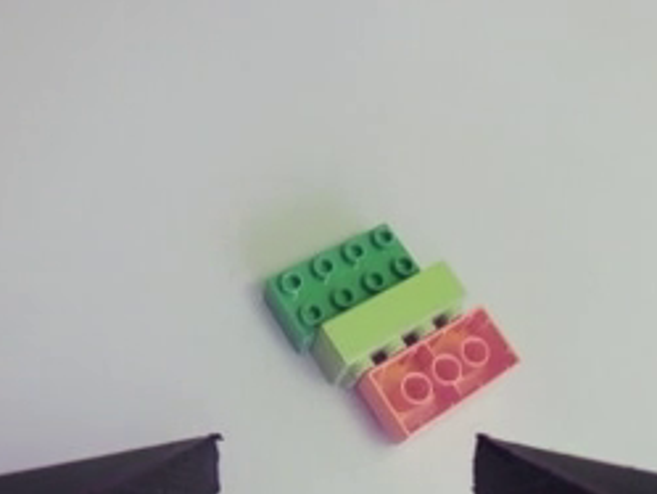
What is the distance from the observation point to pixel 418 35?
376 mm

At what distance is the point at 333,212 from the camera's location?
0.968 ft

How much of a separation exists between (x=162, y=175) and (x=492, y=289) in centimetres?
17.2

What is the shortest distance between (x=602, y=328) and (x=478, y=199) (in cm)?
9.6

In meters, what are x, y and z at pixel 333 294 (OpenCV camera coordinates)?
(0.002, 0.020, 0.250)

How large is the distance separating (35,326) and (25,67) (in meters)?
0.166

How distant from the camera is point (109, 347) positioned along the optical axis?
0.798ft

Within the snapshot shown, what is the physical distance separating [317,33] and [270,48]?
0.035 m

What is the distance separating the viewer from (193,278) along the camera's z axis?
0.873 feet

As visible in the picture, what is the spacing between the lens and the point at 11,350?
0.770 ft

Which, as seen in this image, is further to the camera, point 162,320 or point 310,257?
point 310,257

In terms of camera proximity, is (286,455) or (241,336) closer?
(286,455)

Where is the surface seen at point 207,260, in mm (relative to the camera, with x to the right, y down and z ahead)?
(-55, 6, 271)

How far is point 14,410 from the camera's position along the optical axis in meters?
0.222

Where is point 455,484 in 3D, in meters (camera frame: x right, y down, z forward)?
(0.054, 0.101, 0.238)

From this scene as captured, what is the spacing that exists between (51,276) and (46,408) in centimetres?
6.1

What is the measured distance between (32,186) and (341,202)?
15.7 centimetres

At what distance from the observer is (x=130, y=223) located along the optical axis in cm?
27.5

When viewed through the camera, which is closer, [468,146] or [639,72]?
[468,146]

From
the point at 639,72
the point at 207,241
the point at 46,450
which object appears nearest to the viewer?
the point at 46,450

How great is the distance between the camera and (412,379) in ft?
0.784

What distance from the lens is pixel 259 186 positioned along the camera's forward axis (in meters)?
0.296

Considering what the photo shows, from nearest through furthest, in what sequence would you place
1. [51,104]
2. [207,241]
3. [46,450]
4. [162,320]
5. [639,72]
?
[46,450], [162,320], [207,241], [51,104], [639,72]
